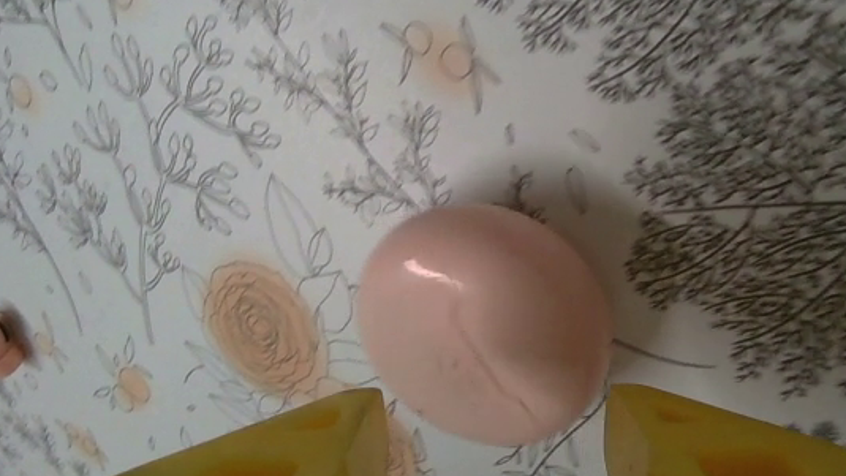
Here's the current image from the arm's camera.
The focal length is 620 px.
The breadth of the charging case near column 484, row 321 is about 5 cm.
